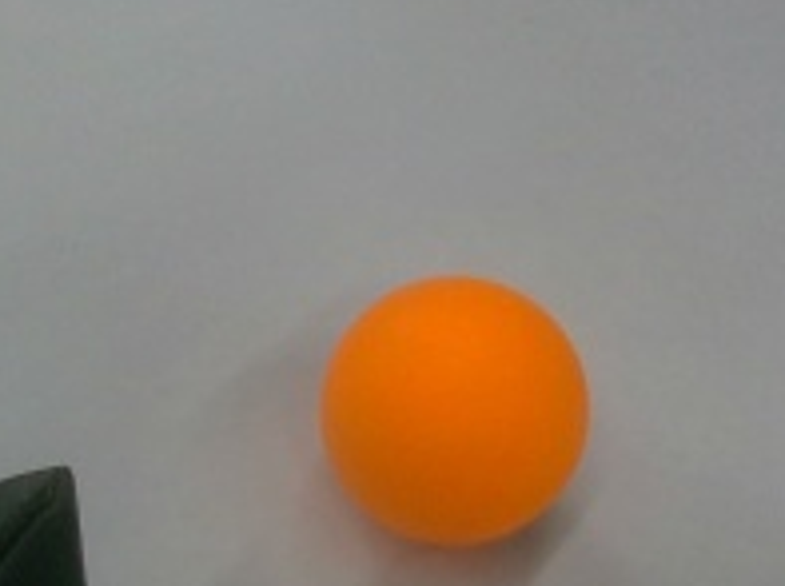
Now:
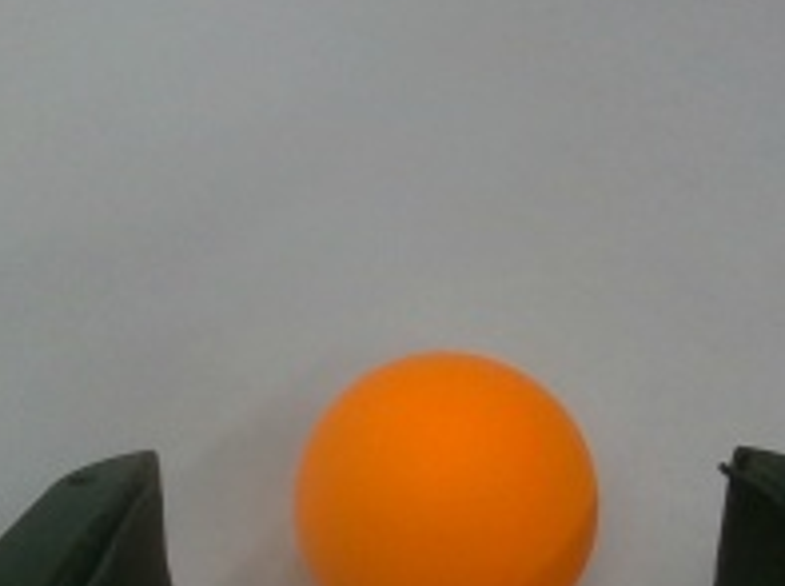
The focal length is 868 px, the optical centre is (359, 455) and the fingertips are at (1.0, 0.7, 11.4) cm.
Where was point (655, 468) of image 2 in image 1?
[644, 405]
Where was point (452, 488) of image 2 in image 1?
[461, 392]
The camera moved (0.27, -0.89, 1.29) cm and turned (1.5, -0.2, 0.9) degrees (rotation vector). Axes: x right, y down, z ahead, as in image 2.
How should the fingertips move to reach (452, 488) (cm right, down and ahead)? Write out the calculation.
Match in image 1: (461, 392)
Lens distortion: small
Corrected for the turn = (461, 392) rotated by (-1.5, 0.2, -0.9) degrees = (463, 413)
Disparity in y = 413 - 488 = -75 px
Pixels from centre = 413 - 455 = -42 px
Depth = (focal length · move down - pixels from centre · move ahead) / disparity = (868 · (-0.89) - (-42) · 1.29) / (-75) = (-772.52 - (-54.18)) / (-75) = -718.34 / (-75) = 9.6 cm
Right of the camera = (x - centre x) · depth / focal length = (452 - 359) · 9.6 / 868 = 1.0 cm
Down from the camera = (y - centre y) · depth / focal length = (488 - 455) · 9.6 / 868 = 0.4 cm
Offset = (right, down, depth) - fingertips = (1.0, 0.4, 9.6) - (1.0, 0.7, 11.4) = (0.0, -0.3, -1.8) cm
Between the fingers? yes
